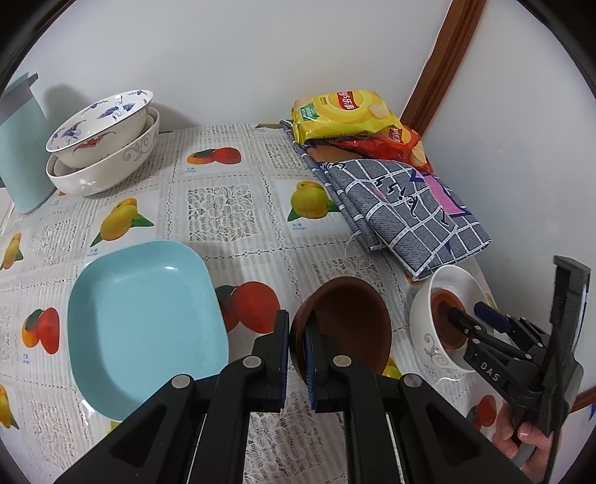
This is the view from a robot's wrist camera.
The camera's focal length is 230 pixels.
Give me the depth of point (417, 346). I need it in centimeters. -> 19.2 centimeters
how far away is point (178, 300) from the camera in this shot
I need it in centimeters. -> 17.6 centimeters
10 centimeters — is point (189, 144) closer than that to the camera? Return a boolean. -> false
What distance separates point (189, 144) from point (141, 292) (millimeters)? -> 267 millimeters
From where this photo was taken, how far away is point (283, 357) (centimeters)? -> 8.0 centimeters
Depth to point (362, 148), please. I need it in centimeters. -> 36.4 centimeters
